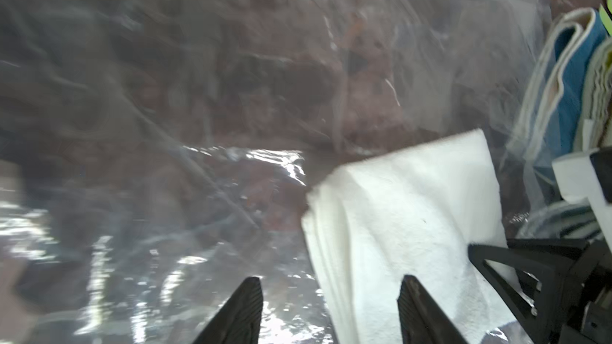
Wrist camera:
fingers to the towel at (399, 204) forward along the tool axis: 101 mm
lateral correction for the towel at (399, 204): Right
